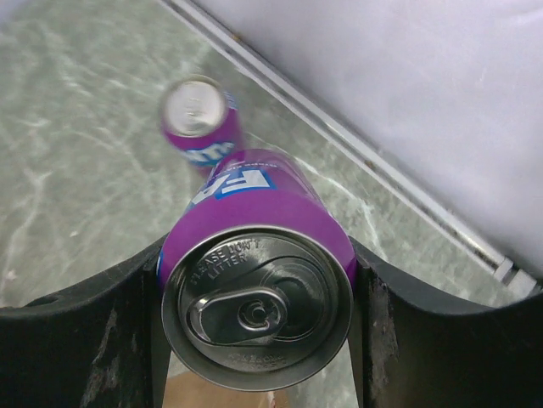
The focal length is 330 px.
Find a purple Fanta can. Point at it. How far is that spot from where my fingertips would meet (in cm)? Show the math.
Where the fingertips would meet: at (270, 239), depth ≈ 14.9 cm
Purple Fanta can: at (257, 263), depth ≈ 9.1 cm
Forward = object depth - fingertip depth = 9.1 - 14.9 = -5.8 cm
Right of the fingertips ≈ -0.2 cm
Down from the fingertips ≈ 0.0 cm
Straight-line distance = √(forward² + right² + down²) = √((-5.8)² + (-0.2)² + 0.0²) = 5.8 cm
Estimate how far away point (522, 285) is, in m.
0.354
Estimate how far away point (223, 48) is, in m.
0.405
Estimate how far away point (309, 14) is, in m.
0.309
